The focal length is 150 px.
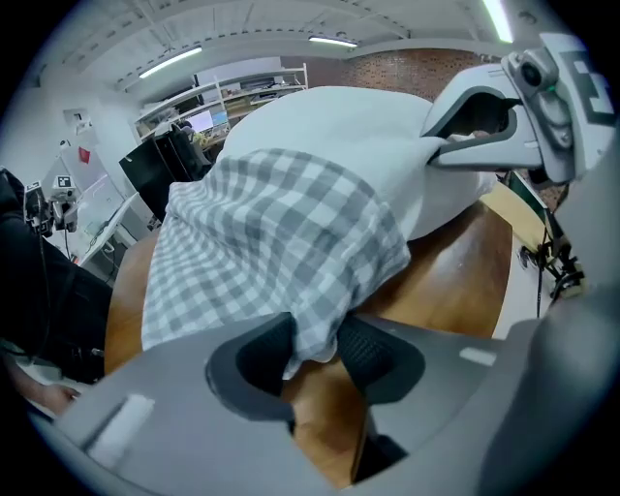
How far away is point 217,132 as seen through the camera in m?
1.85

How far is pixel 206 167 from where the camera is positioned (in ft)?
5.35

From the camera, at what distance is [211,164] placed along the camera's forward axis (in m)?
1.70

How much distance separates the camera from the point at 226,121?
6.411 feet
